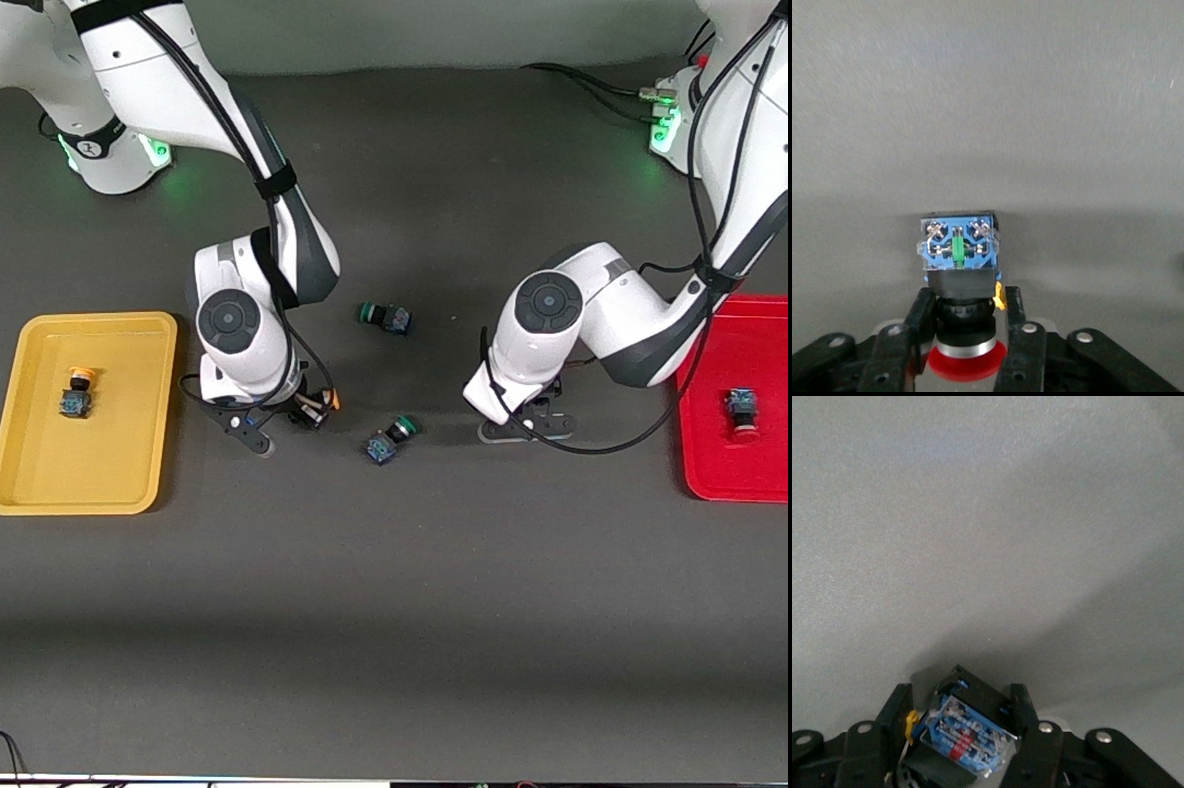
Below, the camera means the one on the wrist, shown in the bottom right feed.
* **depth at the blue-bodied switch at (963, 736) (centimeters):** 13
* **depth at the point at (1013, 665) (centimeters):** 16
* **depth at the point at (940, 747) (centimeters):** 13
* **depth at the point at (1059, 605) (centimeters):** 15
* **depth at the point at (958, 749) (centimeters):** 13
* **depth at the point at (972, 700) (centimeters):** 13
